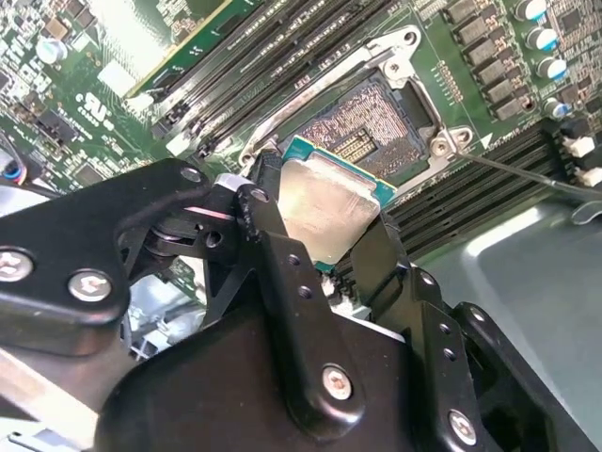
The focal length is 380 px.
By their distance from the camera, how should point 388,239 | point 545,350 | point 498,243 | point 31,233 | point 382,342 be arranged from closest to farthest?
1. point 31,233
2. point 382,342
3. point 388,239
4. point 545,350
5. point 498,243

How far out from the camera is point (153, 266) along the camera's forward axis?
0.10 meters

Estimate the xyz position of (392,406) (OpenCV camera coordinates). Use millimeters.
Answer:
(18, 35, 72)

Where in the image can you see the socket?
[366, 127]

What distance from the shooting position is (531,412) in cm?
8.7

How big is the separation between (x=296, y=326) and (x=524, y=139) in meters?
0.17

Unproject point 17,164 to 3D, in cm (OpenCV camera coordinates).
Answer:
(-13.4, -2.9, 17.6)

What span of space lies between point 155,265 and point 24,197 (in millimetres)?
176

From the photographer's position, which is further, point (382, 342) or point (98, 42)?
point (98, 42)

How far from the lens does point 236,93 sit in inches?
6.78

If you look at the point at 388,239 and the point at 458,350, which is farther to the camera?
the point at 388,239

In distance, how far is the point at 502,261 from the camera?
20.2cm

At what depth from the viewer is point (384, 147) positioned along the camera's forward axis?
7.30 inches

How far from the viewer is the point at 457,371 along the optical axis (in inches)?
3.19

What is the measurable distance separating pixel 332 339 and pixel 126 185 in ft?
0.19

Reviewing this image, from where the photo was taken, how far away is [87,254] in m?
0.07

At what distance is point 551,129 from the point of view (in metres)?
0.17

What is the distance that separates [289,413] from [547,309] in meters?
0.16

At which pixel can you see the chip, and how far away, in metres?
[331, 201], 0.145 metres
